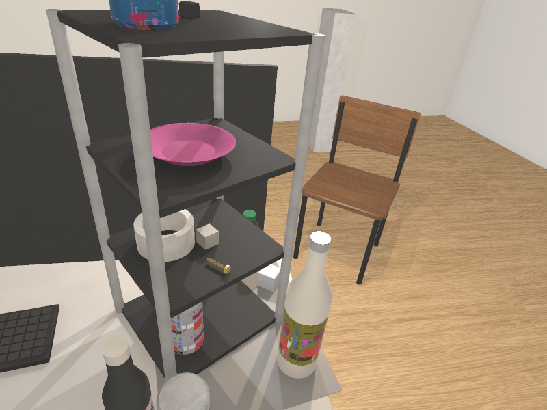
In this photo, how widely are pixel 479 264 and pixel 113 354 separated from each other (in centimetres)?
228.3

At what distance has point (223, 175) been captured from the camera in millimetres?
513

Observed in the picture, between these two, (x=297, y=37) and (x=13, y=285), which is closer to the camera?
(x=297, y=37)

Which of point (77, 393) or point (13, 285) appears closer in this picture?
point (77, 393)

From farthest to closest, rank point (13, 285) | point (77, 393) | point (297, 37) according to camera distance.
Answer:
1. point (13, 285)
2. point (77, 393)
3. point (297, 37)

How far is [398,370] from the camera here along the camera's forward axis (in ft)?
5.112

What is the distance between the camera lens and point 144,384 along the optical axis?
1.596ft

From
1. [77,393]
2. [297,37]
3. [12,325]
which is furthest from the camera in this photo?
[12,325]

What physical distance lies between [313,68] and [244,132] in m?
0.201

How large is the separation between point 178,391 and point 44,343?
1.060ft

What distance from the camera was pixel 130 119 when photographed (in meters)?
0.354

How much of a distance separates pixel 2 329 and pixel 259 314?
0.489m

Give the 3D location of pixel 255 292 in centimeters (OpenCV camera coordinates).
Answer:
(-4.2, 20.0, 83.6)

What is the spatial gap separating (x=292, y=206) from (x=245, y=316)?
293 mm

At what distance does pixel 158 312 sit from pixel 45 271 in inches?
19.38

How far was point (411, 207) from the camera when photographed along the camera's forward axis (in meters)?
2.676

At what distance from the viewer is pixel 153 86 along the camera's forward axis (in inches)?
38.71

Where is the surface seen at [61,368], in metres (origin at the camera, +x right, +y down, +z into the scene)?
(-0.377, 0.292, 0.649)

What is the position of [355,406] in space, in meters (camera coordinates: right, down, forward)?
(0.320, 0.784, 1.413)

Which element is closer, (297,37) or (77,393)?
(297,37)

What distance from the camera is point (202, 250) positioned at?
0.650 m

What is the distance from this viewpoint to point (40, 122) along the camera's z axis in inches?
38.67

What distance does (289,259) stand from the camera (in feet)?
2.198
